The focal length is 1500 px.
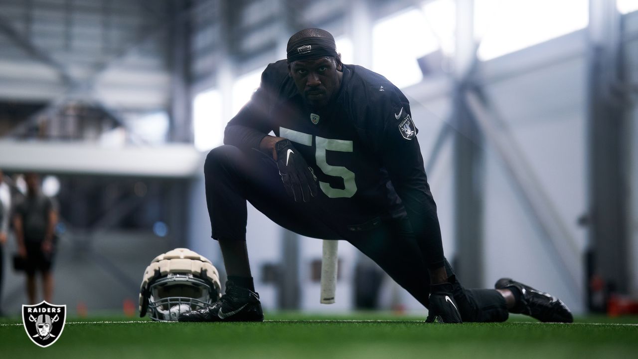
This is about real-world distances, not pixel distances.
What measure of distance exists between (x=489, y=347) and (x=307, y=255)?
21.4 metres

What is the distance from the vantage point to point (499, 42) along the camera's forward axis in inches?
704

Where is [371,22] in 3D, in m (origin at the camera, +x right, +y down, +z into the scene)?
(0.76, -2.28, 21.84)

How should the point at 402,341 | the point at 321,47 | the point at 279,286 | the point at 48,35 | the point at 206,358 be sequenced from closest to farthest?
the point at 206,358 < the point at 402,341 < the point at 321,47 < the point at 279,286 < the point at 48,35

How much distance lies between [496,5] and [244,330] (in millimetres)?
13829

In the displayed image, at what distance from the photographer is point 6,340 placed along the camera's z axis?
3656mm

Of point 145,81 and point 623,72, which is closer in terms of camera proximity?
point 623,72

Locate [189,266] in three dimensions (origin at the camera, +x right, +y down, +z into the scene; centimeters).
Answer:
(-50, 33, 576)

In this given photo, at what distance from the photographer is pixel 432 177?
19453 mm

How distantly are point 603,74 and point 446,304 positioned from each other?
10.4 meters

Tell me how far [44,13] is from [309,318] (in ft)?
75.5

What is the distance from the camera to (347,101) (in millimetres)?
5496

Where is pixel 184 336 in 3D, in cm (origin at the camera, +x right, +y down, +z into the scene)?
(-34, 39, 376)

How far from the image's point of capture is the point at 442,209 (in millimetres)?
19562

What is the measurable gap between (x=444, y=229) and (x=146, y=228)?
60.0 ft

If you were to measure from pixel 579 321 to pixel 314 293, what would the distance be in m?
16.5

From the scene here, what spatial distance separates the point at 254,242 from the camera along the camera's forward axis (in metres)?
27.7

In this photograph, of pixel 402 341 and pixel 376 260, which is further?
pixel 376 260

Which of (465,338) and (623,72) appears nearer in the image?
(465,338)

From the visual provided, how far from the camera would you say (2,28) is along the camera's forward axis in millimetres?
30266

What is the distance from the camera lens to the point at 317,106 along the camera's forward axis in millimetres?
5520

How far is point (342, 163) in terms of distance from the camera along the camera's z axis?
5.65 m

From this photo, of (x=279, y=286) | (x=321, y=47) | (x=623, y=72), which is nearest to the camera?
(x=321, y=47)
